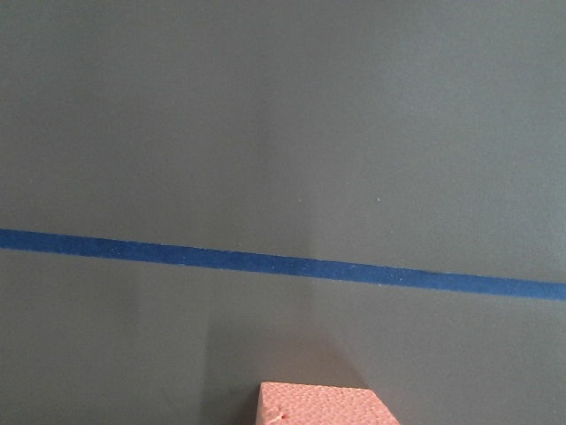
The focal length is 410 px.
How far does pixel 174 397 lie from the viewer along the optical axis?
0.679 ft

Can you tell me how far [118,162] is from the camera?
0.213m

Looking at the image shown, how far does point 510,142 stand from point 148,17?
209mm

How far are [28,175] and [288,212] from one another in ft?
0.442

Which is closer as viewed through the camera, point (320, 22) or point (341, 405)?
point (341, 405)

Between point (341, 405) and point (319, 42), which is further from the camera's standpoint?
point (319, 42)

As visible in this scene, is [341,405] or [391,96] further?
[391,96]

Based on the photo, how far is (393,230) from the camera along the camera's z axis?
0.221 meters

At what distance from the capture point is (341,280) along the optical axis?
0.711 ft

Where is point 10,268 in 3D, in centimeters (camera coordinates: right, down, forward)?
(-13.7, 2.7, 20.6)

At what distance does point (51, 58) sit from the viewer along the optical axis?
21.2 cm

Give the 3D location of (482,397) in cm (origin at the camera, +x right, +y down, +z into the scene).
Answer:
(10.7, 9.8, 21.9)

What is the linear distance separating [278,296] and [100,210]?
0.102m

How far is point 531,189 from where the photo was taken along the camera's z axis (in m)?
0.227

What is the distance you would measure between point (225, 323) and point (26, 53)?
0.173 metres

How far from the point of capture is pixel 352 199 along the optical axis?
0.723 feet

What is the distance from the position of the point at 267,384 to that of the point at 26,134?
0.178 m

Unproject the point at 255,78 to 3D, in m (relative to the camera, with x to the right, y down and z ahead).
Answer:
(-0.015, -0.073, 0.221)

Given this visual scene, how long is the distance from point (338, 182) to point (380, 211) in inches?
1.08

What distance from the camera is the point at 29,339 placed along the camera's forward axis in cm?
20.5

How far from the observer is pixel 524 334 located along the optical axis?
0.223 m
